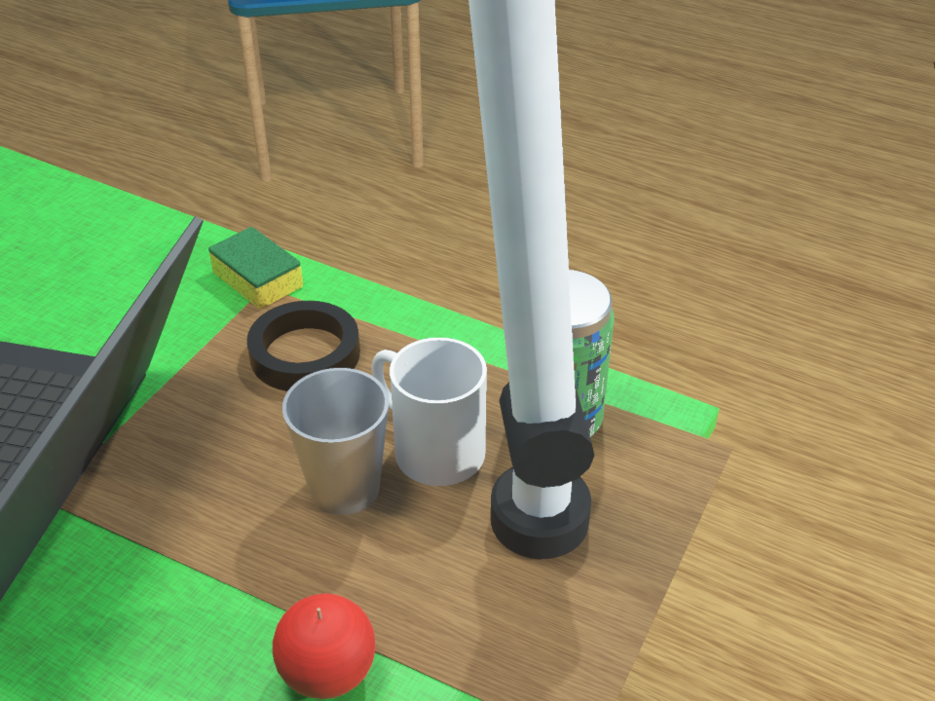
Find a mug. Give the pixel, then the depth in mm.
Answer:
(436, 426), 915 mm

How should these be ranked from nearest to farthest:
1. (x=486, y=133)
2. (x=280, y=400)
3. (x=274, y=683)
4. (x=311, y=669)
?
1. (x=486, y=133)
2. (x=311, y=669)
3. (x=274, y=683)
4. (x=280, y=400)

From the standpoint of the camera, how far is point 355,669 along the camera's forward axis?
30.79 inches

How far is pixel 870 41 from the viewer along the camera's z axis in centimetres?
335.7

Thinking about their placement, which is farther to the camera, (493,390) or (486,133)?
(493,390)

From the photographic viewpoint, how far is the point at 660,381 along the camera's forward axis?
2264 millimetres

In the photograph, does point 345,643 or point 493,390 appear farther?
point 493,390

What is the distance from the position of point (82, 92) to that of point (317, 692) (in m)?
2.71

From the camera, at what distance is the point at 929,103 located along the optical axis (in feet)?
10.12

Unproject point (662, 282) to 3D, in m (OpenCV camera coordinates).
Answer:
(0.431, -0.149, 2.499)

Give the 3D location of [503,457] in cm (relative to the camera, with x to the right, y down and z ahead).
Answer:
(3.1, 9.3, 98.7)

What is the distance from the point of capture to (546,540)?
2.902 ft

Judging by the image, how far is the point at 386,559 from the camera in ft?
2.97

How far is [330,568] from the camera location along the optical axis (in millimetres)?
898

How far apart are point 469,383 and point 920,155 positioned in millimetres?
2298

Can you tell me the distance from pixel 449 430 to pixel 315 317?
0.25 meters

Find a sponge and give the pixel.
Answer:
[256,267]

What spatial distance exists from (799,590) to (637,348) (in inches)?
25.18

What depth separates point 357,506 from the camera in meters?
0.94
